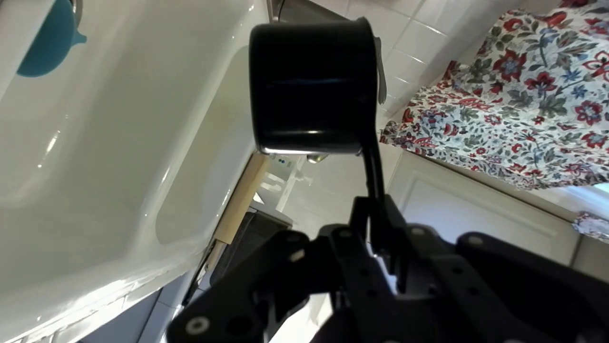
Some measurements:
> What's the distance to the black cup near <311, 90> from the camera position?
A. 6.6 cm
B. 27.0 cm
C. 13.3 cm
C
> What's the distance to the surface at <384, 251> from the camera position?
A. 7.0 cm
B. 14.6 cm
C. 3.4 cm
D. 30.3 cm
B
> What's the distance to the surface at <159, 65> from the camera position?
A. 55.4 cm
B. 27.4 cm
A
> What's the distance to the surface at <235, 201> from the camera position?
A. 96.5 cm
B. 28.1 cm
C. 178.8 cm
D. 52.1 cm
A
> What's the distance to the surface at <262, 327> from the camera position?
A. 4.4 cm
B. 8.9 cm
B
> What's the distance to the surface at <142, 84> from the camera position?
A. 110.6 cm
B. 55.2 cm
B
